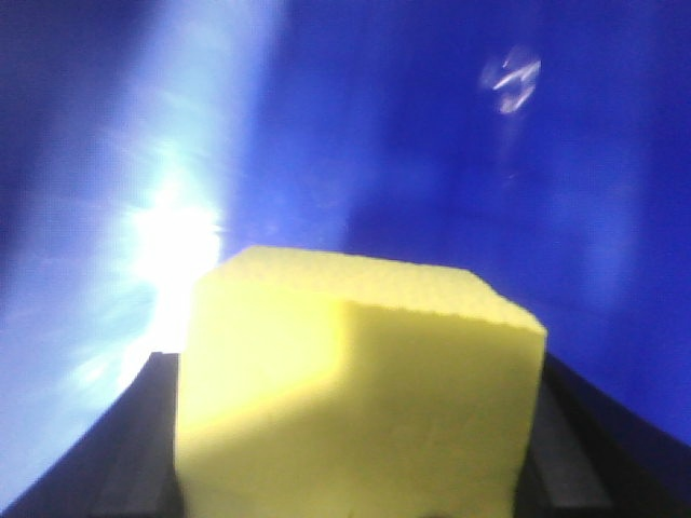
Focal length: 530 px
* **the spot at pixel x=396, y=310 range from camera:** 0.078 m
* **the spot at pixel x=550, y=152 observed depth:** 0.255 m
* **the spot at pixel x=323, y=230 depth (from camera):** 0.242 m
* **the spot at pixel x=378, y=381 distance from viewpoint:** 0.079 m
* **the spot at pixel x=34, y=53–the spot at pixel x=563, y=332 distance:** 0.265 m
